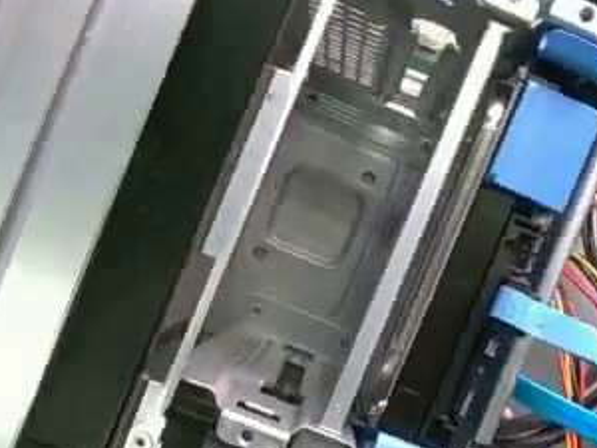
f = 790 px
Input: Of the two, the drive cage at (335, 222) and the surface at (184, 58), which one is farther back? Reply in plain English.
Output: Of the two, the drive cage at (335, 222) and the surface at (184, 58), the farther is the drive cage at (335, 222).
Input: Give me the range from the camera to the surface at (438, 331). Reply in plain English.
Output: From the look of it, the surface at (438, 331) is 0.193 metres from the camera.
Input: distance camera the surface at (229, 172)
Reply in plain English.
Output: The depth of the surface at (229, 172) is 0.180 metres.
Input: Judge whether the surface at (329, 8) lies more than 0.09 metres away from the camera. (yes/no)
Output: yes
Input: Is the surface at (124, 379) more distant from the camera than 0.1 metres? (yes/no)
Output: yes
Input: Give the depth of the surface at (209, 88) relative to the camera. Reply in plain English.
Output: The surface at (209, 88) appears at a camera distance of 0.176 metres.
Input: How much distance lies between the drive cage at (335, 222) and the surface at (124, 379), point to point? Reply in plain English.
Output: The direct distance between the drive cage at (335, 222) and the surface at (124, 379) works out to 0.184 metres.
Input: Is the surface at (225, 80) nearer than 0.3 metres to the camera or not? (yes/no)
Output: yes
